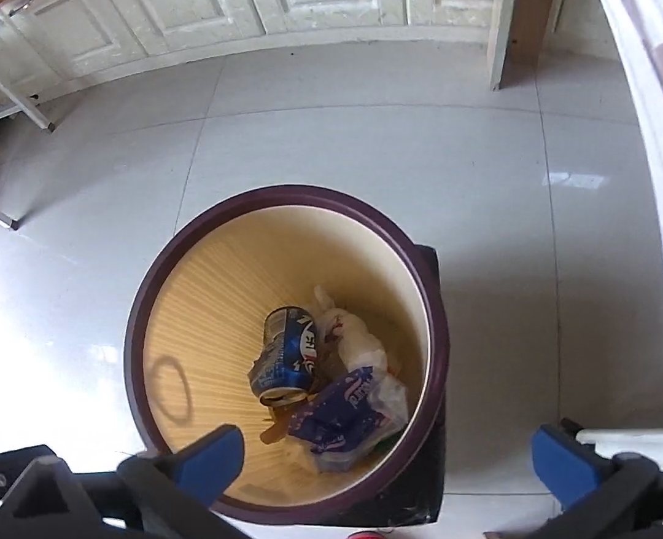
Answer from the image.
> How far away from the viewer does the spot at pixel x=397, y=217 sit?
86.3 cm
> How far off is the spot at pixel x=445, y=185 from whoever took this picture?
86.7 cm
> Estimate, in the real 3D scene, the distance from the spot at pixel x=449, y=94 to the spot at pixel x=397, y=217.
32.6 cm
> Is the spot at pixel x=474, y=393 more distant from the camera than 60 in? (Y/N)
N
